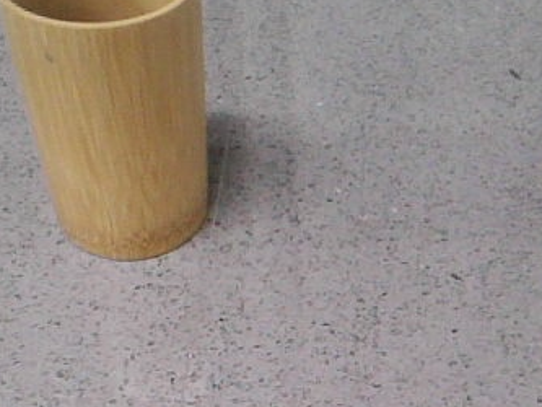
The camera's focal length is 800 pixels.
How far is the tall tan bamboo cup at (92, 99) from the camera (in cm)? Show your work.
Physical span ≈ 7.7 cm
Endpoints: (27, 102), (204, 94)
Span in pixels = sqrt((204 - 27)^2 + (102 - 94)^2) = 177 px
Distance = focal length * physical span / span in pixels = 800 * 7.7 / 177 = 34.8 cm
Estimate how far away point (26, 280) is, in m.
0.386
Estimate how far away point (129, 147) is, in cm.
33.8
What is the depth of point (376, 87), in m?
0.485
